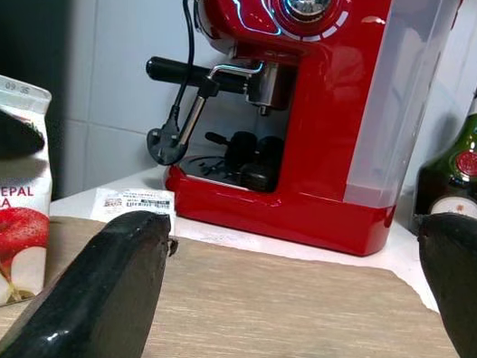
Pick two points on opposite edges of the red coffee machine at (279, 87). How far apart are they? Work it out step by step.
Real size: about 31.9 cm
Opposite edges: (149, 59), (422, 118)
Size in pixels = sqrt((422 - 149)^2 + (118 - 59)^2) = 279 px
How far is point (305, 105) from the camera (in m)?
0.348
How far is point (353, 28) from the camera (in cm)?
32.6
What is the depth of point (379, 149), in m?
0.349
